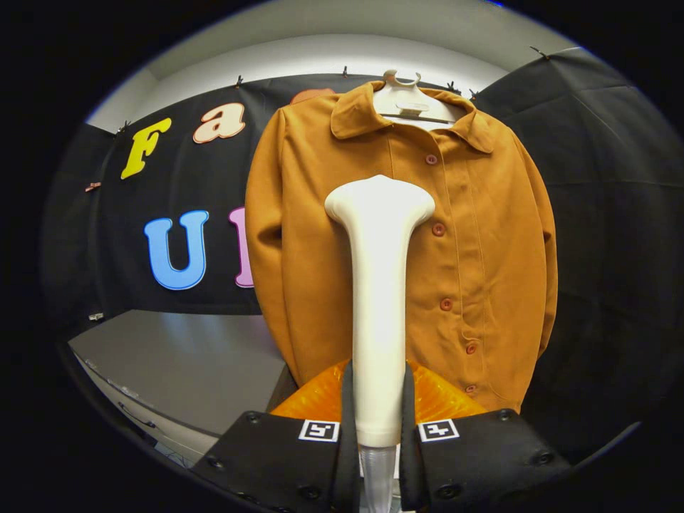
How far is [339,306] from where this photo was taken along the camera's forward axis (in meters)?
0.244

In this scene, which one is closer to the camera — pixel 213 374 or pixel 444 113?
pixel 213 374

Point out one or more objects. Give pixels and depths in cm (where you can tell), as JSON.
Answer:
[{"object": "white garment steamer", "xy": [378, 284], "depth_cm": 13.2}, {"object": "white hanger", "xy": [411, 100]}, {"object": "orange-brown buttoned jacket", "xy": [490, 234], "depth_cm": 26.0}]

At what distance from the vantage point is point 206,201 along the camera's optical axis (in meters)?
0.727

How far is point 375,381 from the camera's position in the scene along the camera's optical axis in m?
0.103

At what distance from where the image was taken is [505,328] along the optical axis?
0.251m

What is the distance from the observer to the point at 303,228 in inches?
9.89

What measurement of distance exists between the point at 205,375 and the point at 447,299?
0.303m

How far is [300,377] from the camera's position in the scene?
23.6cm

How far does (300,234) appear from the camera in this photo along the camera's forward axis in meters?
0.250

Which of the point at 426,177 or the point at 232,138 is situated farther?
the point at 232,138

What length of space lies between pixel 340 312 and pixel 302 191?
0.159m

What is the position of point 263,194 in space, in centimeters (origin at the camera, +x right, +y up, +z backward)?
(-9.4, 8.4, -25.8)

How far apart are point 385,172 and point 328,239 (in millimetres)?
113

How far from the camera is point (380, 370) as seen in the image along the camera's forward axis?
0.350 feet

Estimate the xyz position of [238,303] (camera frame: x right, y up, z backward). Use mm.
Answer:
(-382, -189, -775)

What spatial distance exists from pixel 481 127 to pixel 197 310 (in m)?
1.008

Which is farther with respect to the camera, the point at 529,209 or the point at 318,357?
the point at 529,209
